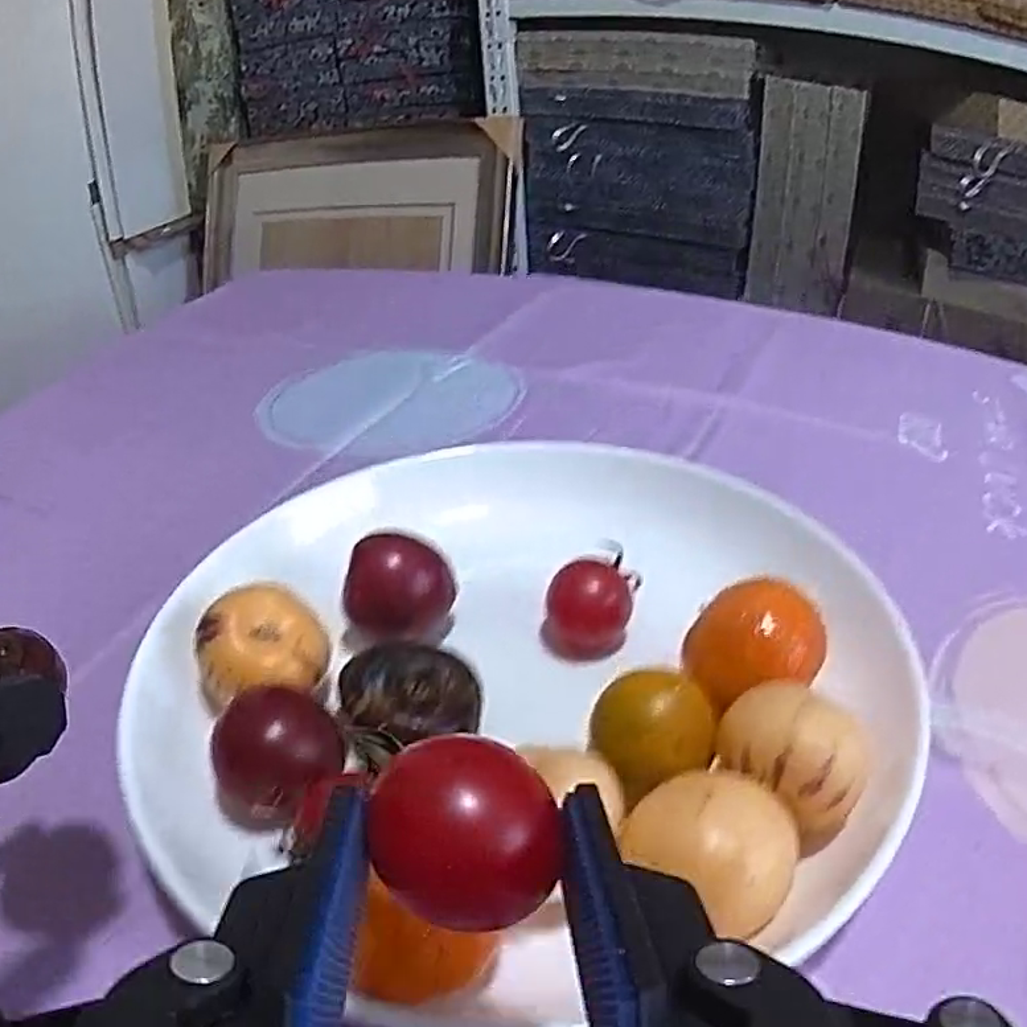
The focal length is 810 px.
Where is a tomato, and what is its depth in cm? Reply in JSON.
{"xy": [461, 822], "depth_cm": 11.0}
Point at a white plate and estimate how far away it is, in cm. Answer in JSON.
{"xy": [506, 512], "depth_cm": 34.4}
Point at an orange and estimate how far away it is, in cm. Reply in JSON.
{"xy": [755, 631], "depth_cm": 22.7}
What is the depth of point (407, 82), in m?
1.284
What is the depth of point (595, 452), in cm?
34.3
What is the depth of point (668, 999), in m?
0.073
